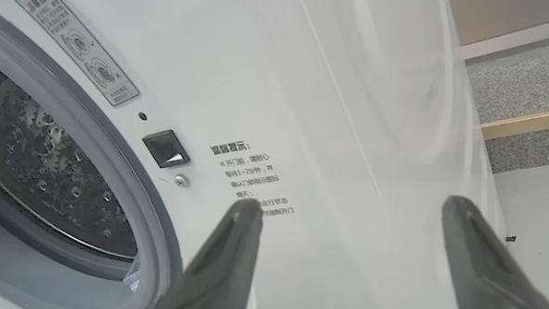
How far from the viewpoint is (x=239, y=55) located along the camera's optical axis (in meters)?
0.203

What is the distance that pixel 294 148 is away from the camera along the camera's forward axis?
219 millimetres

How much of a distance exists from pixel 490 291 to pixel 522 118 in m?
0.834

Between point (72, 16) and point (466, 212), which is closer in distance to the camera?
point (466, 212)

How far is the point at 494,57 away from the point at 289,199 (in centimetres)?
95.5

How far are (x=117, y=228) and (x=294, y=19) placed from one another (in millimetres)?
358

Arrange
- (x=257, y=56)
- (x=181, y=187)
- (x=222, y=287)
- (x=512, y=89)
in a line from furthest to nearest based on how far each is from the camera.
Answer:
1. (x=512, y=89)
2. (x=181, y=187)
3. (x=257, y=56)
4. (x=222, y=287)

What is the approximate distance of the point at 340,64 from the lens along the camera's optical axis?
254mm

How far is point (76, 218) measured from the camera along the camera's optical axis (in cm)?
52.7

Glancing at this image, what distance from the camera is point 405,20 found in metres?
0.370

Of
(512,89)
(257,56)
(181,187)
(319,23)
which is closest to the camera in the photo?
(257,56)

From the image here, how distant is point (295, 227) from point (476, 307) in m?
0.169

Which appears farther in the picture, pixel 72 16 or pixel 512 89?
pixel 512 89

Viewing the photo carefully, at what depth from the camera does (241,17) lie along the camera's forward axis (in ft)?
0.640

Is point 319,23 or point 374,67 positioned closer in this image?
point 319,23

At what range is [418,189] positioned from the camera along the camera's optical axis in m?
0.336

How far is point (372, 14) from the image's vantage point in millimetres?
304

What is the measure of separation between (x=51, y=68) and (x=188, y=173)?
3.84 inches

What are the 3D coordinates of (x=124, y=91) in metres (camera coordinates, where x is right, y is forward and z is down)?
(-0.082, 0.268, -0.035)

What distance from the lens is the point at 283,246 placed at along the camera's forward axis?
0.259 metres

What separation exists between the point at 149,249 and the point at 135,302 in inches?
3.39

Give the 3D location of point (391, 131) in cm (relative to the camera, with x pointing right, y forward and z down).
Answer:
(8.0, 30.5, -1.6)

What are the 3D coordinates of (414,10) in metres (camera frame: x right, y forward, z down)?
(0.125, 0.393, -0.130)
